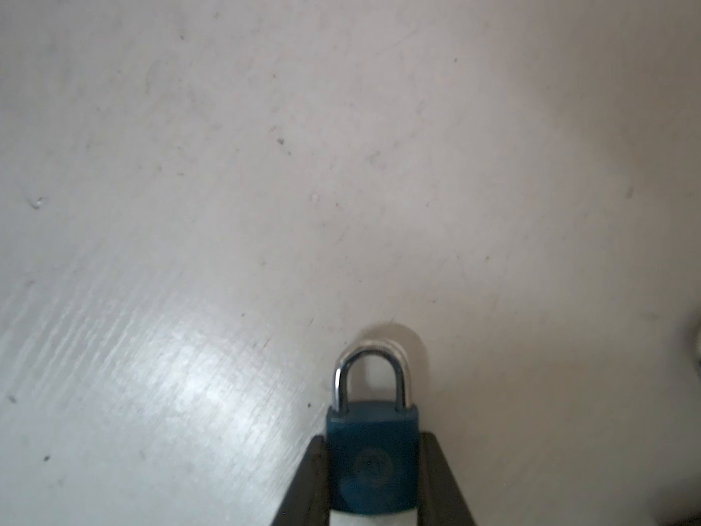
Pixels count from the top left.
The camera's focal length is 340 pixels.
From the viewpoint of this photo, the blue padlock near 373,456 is 8.7 cm away.
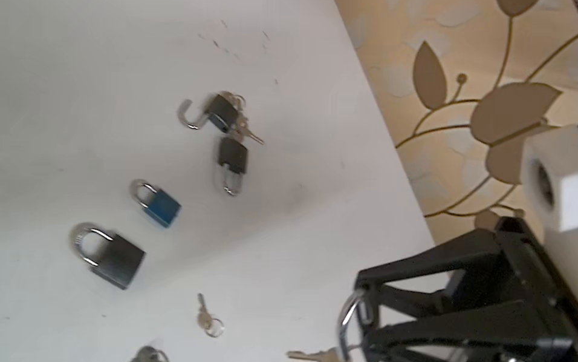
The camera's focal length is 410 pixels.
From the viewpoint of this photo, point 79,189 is 32.5 cm away.
